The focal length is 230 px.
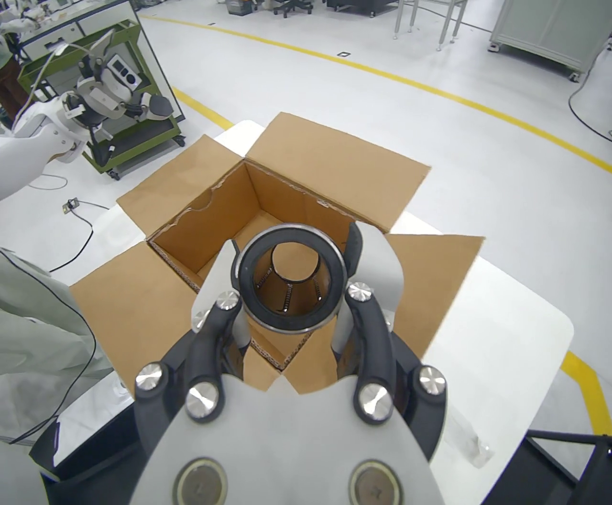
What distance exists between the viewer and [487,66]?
6.288 ft

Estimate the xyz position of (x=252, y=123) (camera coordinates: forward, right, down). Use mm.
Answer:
(752, -156, -402)

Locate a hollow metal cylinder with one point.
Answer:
(291,279)

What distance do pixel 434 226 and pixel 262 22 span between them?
134.64 inches

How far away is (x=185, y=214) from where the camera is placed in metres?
0.397

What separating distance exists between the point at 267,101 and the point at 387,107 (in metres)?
0.968

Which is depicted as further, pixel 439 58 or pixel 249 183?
pixel 439 58

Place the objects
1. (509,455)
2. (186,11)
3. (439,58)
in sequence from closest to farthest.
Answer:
1. (509,455)
2. (439,58)
3. (186,11)

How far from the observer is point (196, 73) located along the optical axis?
223.9 cm

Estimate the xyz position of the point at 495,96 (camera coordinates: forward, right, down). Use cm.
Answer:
(167.8, 157.8, -118.5)

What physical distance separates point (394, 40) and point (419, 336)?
3166mm

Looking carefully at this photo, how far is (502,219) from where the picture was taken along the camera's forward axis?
3.782 ft

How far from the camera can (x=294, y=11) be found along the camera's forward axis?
2.890m

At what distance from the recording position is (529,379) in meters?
0.336

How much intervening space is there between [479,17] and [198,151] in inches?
162.52

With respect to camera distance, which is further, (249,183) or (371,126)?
(371,126)

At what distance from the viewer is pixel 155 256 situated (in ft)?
1.141

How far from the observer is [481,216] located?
3.857 feet
